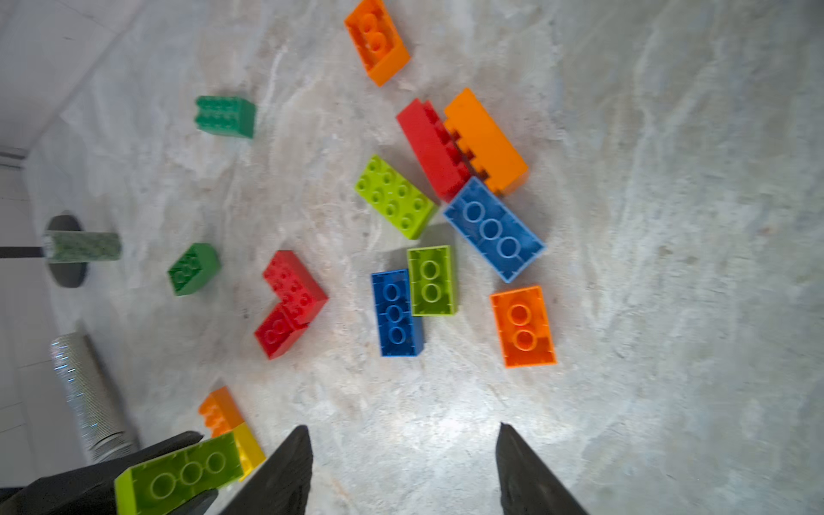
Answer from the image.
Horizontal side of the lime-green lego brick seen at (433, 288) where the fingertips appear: left
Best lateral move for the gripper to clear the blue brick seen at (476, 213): left.
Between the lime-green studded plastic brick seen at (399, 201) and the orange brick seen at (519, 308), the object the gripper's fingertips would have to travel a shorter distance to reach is the orange brick.
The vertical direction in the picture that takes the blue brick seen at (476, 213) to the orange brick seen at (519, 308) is down.
